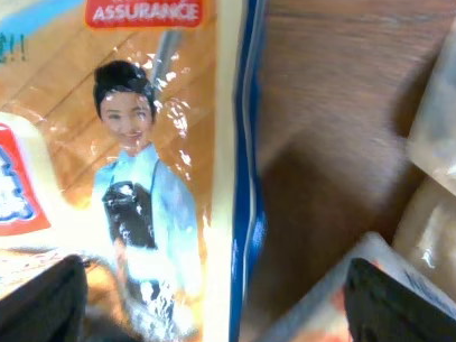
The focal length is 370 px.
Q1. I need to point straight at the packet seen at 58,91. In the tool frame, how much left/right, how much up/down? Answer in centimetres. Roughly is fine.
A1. The gripper should go 5 cm left and 4 cm up.

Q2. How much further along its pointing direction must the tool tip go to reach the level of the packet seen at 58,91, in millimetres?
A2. Around 31 mm forward.

